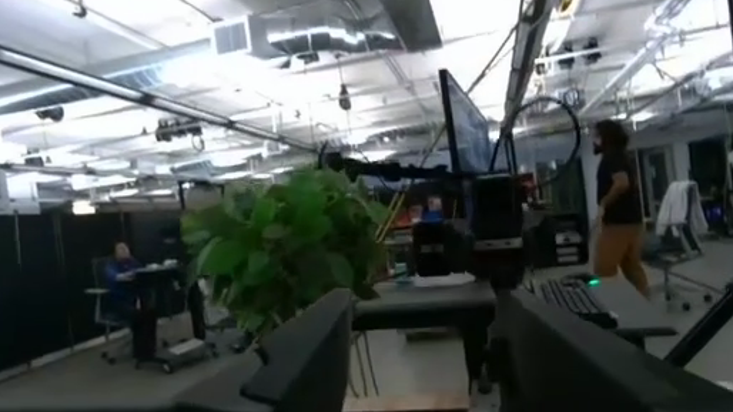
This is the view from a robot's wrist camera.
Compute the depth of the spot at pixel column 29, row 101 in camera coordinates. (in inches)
175.6 inches
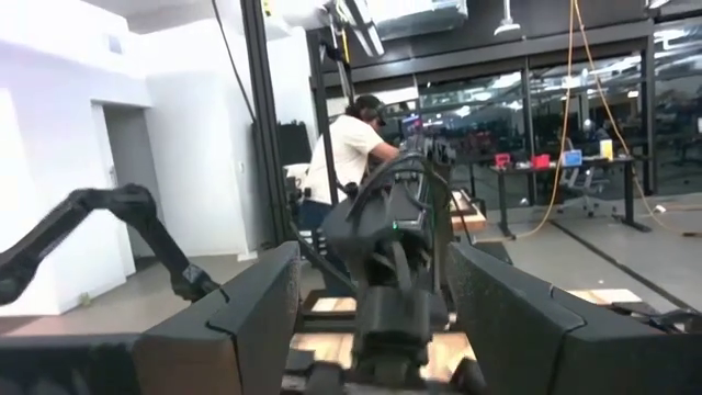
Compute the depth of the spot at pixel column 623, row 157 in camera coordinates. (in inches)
141.1 inches
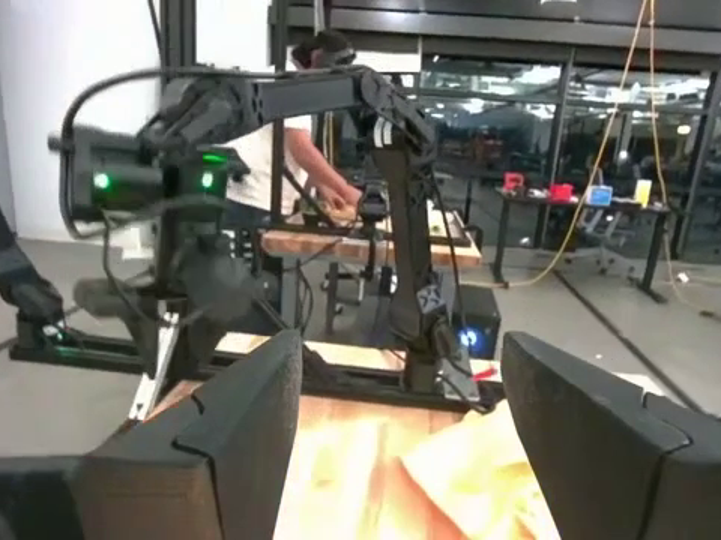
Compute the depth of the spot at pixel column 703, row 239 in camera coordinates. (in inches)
174.2 inches
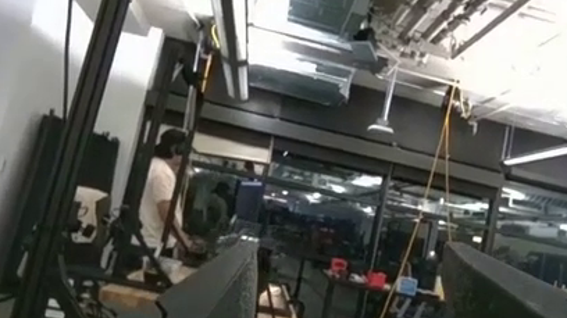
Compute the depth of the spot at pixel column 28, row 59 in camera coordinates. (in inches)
149.3 inches
